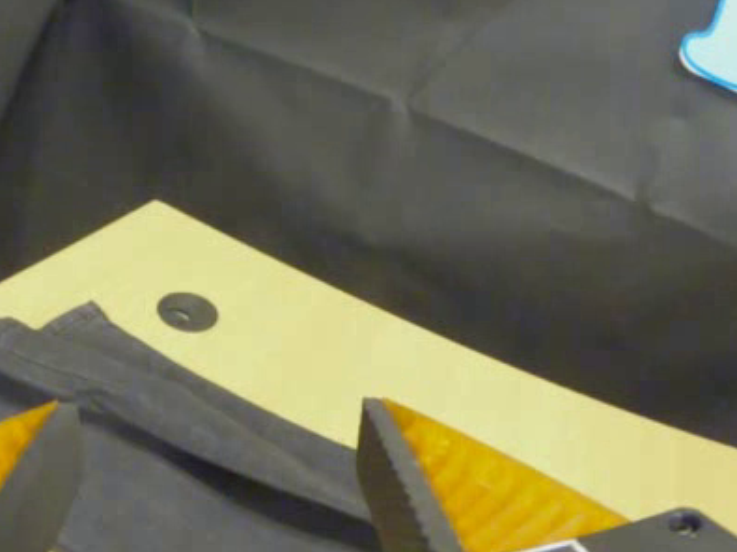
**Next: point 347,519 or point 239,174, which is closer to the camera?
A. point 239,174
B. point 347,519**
B

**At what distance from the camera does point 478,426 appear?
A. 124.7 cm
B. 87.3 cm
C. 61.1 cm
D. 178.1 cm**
C

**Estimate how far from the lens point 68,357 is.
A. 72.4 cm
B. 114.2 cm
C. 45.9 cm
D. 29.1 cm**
C

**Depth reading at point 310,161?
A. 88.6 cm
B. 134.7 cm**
A

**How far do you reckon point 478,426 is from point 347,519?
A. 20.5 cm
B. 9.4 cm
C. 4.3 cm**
A

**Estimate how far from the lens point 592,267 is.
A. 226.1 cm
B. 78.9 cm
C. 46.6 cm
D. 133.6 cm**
B

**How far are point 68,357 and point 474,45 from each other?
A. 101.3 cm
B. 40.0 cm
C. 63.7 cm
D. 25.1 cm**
C

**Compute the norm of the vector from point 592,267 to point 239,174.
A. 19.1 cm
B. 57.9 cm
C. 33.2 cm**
B

